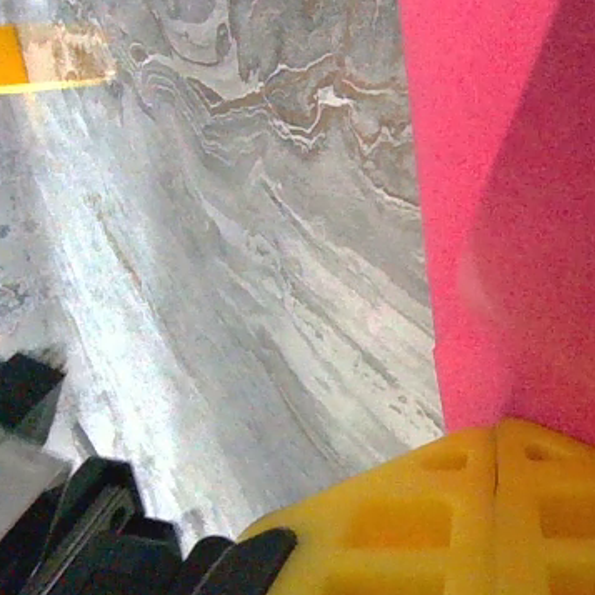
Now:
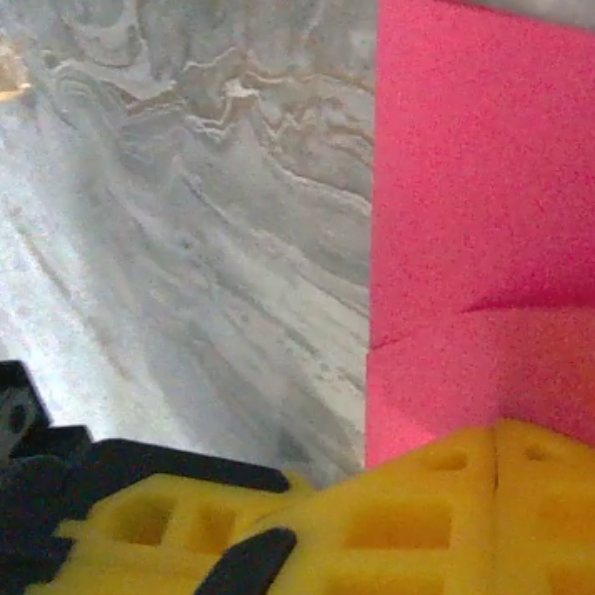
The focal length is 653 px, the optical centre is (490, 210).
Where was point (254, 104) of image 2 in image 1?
[347, 114]
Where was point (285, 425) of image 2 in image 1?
[353, 450]
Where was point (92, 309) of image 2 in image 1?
[161, 301]
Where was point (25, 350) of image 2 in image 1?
[95, 332]
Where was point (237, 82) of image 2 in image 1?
[330, 90]
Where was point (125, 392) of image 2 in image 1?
[188, 387]
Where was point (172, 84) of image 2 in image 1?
[260, 86]
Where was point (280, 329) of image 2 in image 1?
[356, 351]
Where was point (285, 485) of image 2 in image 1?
hidden
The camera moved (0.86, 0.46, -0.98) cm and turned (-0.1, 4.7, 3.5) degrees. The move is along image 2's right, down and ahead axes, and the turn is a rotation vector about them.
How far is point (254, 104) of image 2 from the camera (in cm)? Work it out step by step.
In image 1: (347, 114)
Lens distortion: small
Without the rotation = (347, 114) rotated by (0.1, -4.7, -3.5) degrees = (284, 121)
Parallax in x = 284 - 254 = 30 px
Pixels from centre = 284 - 490 = -206 px
Depth = (focal length × move right - pixels from centre × move ahead) / parallax = (653 × 0.86 - (-206) × (-0.98)) / 30 = (561.58 - 201.88) / 30 = 359.7 / 30 = 12.0 cm
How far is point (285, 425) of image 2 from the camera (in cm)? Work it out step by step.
In image 1: (353, 450)
Lens distortion: small
Without the rotation = (353, 450) rotated by (0.1, -4.7, -3.5) degrees = (311, 463)
Parallax in y = 463 - 425 = 38 px
Pixels from centre = 463 - 210 = 253 px
Depth = (focal length × move down - pixels from centre × move ahead) / parallax = (653 × 0.46 - 253 × (-0.98)) / 38 = (300.38 - (-247.94)) / 38 = 548.32 / 38 = 14.4 cm
